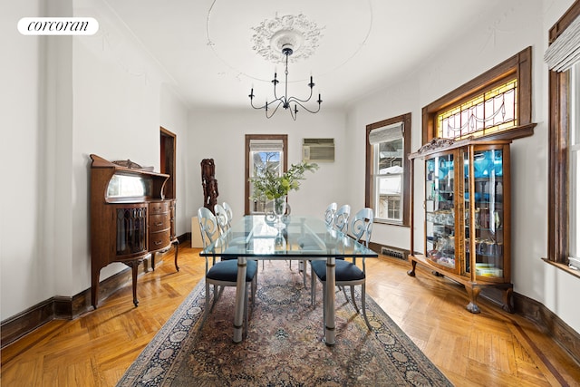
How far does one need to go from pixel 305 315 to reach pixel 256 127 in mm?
4034

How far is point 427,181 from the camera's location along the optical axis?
2.96 meters

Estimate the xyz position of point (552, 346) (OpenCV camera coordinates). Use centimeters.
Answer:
(190, 111, 166)

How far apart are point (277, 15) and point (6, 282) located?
3.14 metres

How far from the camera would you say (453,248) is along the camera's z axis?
98.2 inches

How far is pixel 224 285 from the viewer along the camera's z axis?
1.83 metres

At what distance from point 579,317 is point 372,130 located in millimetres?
3434

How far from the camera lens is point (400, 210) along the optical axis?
156 inches

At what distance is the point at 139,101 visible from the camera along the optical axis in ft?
9.71

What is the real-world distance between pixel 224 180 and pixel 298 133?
1.93 meters

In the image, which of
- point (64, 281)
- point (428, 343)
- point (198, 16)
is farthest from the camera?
point (198, 16)

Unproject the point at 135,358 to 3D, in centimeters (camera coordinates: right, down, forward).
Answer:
(-101, 108, 151)

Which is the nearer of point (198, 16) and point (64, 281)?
point (64, 281)

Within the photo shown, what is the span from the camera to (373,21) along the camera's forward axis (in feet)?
7.88

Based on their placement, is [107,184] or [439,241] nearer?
[107,184]

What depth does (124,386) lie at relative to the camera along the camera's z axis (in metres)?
1.28

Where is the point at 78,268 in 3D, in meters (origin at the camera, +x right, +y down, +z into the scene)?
(-1.89, 0.67, 2.06)

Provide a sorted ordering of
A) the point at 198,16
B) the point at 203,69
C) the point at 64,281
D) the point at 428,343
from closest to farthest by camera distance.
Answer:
the point at 428,343 < the point at 64,281 < the point at 198,16 < the point at 203,69

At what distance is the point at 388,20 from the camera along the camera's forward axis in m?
2.39

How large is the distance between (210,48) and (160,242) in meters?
2.45

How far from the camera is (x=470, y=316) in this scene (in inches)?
81.4

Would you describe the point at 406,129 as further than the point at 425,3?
Yes

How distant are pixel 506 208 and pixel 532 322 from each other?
3.23ft
